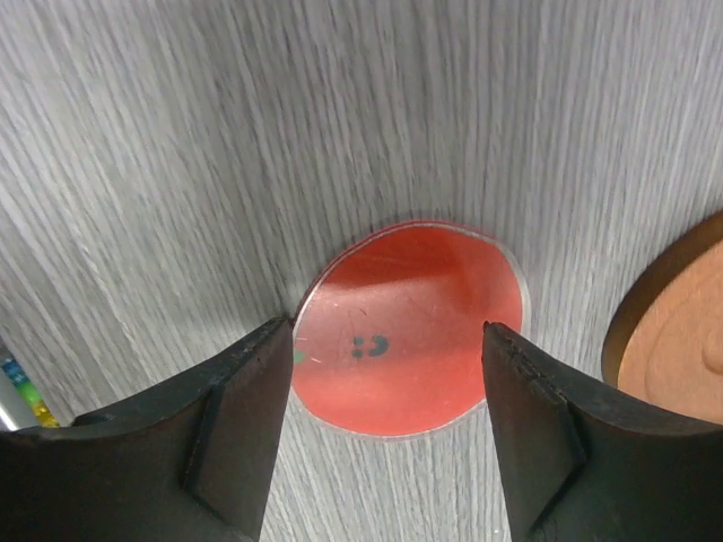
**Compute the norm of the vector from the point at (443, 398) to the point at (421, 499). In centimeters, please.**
I'd say 6.2 centimeters.

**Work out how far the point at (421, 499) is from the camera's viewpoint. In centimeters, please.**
Estimated at 20.4 centimeters.

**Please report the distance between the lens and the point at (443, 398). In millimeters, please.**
Estimated at 171 millimeters.

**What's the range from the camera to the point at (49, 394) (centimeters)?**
Depth: 15.4 centimeters.

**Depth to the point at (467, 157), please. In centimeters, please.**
13.0 centimeters.

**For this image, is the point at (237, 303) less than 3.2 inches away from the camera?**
no

